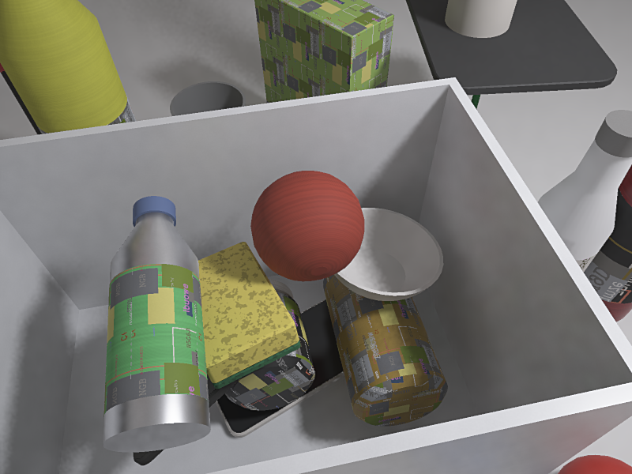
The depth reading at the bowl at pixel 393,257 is four hundred thirty-nine millimetres.
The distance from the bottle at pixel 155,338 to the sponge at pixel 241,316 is seventy millimetres.
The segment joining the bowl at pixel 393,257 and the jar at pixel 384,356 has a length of one hundred one millimetres.
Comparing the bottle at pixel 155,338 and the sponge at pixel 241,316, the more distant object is the sponge.
